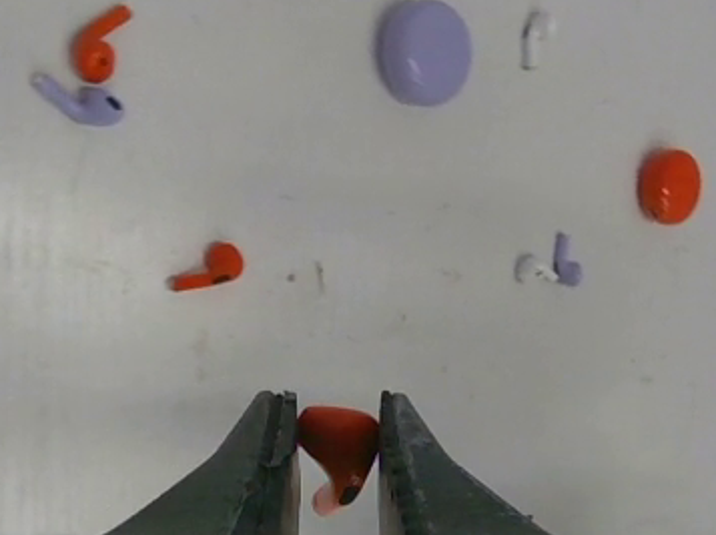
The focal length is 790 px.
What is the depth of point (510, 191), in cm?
43.9
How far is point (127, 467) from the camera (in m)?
0.33
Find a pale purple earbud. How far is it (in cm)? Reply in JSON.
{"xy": [91, 107], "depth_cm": 29.1}
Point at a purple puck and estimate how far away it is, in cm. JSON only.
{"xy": [426, 47], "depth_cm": 36.6}
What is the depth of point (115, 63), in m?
0.29
